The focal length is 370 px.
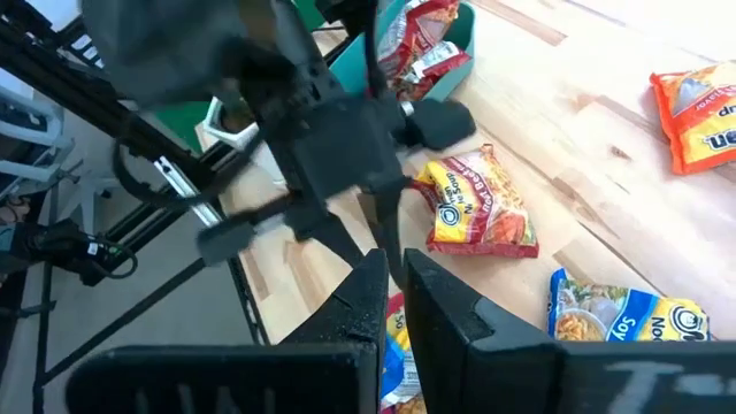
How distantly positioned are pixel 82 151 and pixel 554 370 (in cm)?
303.9

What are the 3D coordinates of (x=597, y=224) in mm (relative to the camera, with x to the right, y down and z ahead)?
(232, 18, 371)

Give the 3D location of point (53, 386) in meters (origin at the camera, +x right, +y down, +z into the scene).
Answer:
(-1.548, 0.896, 1.844)

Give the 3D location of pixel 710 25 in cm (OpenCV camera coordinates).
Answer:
(38.3, -20.1, 41.3)

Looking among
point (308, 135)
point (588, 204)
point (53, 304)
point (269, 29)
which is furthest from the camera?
point (53, 304)

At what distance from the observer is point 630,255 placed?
0.347 meters

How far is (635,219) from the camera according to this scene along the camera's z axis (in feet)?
1.179

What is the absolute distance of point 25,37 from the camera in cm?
39.5

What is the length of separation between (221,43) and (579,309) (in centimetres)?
34.1

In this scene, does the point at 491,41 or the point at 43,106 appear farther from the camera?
the point at 43,106

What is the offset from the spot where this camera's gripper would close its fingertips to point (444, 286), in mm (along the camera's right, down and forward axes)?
(6, -2, -30)

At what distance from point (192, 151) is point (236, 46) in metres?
0.487

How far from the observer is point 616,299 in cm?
31.4

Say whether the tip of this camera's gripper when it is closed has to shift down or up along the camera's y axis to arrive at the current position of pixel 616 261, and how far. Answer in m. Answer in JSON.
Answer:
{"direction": "down", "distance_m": 0.033}

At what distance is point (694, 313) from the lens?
284mm

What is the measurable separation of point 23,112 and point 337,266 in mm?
2226

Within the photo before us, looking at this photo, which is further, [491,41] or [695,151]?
[491,41]

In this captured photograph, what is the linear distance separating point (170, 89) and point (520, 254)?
0.347 metres

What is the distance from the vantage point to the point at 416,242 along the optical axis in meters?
0.443

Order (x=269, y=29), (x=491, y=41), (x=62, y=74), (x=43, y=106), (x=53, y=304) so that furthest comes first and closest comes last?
(x=53, y=304) → (x=43, y=106) → (x=491, y=41) → (x=62, y=74) → (x=269, y=29)

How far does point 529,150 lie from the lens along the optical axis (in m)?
0.436

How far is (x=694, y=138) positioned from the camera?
351 millimetres

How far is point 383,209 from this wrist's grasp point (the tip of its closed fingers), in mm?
130

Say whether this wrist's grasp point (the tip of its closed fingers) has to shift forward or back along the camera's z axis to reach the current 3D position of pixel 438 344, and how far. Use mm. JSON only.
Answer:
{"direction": "back", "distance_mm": 39}

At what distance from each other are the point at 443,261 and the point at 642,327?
187mm

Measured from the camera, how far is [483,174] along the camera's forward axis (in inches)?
15.96
